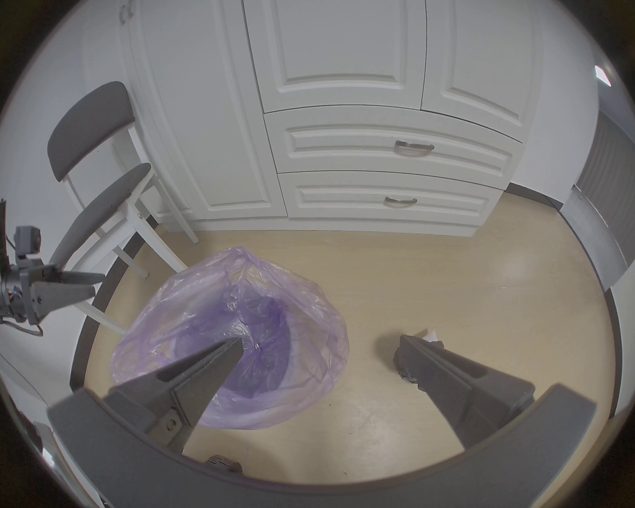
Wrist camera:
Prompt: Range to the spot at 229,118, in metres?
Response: 0.364 metres

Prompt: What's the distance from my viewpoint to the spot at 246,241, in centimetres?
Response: 70.0 centimetres

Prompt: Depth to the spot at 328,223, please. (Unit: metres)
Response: 0.660 metres

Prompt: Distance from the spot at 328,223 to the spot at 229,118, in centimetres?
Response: 48.4 centimetres

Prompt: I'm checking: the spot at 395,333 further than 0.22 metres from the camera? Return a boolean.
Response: true

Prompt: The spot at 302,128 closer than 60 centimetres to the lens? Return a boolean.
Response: true

